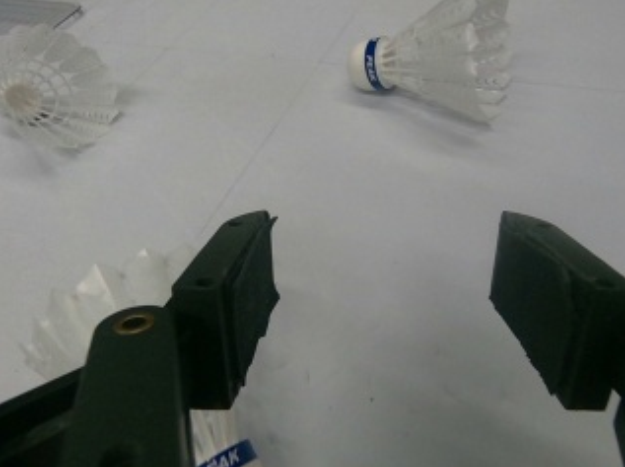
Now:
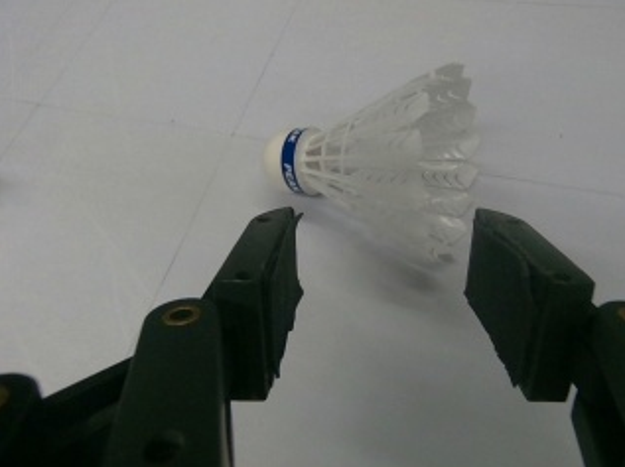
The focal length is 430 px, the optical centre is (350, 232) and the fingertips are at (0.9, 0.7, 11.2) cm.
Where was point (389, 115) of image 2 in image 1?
[443, 17]
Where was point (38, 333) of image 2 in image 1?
[162, 177]
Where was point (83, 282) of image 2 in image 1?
[199, 146]
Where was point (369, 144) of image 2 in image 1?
[430, 42]
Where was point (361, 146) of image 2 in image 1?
[424, 44]
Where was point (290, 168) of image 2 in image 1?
[372, 63]
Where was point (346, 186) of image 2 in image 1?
[414, 77]
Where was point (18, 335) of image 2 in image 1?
[149, 177]
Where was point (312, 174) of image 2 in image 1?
[388, 71]
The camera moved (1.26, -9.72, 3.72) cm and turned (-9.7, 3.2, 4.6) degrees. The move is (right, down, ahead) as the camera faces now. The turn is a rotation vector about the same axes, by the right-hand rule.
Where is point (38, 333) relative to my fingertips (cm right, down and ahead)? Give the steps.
Same point in image 1: (162, 177)
Lens distortion: small
Without the rotation = (162, 177) rotated by (9.7, -3.2, -4.6) degrees = (118, 116)
Shift in y = 116 − 333 = -217 px
Pixels from centre = 116 − 232 = -116 px
Depth = (focal length × move down − pixels from centre × move ahead) / shift = (430 × (-9.72) − (-116) × 3.72) / (-217) = (-4179.6 − (-431.52)) / (-217) = -3748.08 / (-217) = 17.3 cm
Right of the camera ≈ -12.7 cm
Down from the camera ≈ 4.1 cm
Offset = (right, down, depth) − fingertips = (-12.7, 4.1, 17.3) − (0.9, 0.7, 11.2) = (-13.6, 3.4, 6.1) cm
Between the fingers? no
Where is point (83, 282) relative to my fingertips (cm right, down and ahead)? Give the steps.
Same point in image 1: (199, 146)
Lens distortion: small
Without the rotation = (199, 146) rotated by (9.7, -3.2, -4.6) degrees = (153, 79)
Shift in y = 79 − 282 = -203 px
Pixels from centre = 79 − 232 = -153 px
Depth = (focal length × move down − pixels from centre × move ahead) / shift = (430 × (-9.72) − (-153) × 3.72) / (-203) = (-4179.6 − (-569.16)) / (-203) = -3610.44 / (-203) = 17.8 cm
Right of the camera = (x − centre x) × depth / focal length = (83 − 350) × 17.8 / 430 = -11.1 cm
Down from the camera = (y − centre y) × depth / focal length = (282 − 232) × 17.8 / 430 = 2.1 cm
Offset = (right, down, depth) − fingertips = (-11.1, 2.1, 17.8) − (0.9, 0.7, 11.2) = (-12.0, 1.4, 6.6) cm
Between the fingers? no
